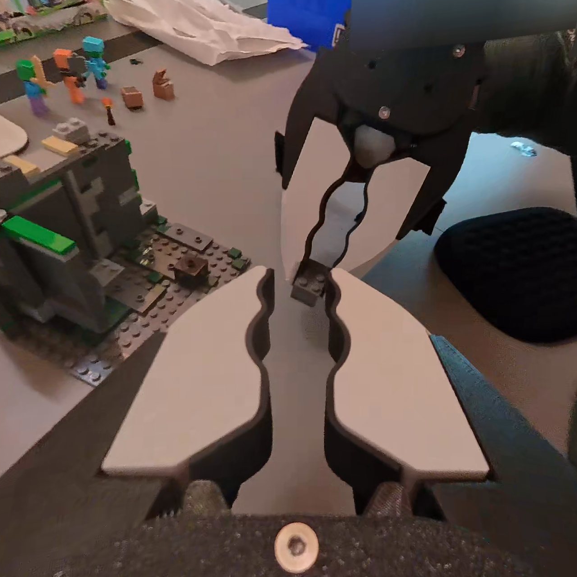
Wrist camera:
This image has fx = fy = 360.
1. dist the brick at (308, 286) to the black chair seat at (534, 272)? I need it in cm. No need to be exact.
About 20 centimetres
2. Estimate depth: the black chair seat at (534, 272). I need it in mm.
About 288 millimetres
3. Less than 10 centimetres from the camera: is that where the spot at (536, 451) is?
Yes
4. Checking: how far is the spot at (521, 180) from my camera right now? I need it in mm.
About 426 millimetres
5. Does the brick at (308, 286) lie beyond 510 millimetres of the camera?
No
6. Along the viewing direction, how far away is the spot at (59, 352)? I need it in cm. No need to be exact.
About 20 centimetres
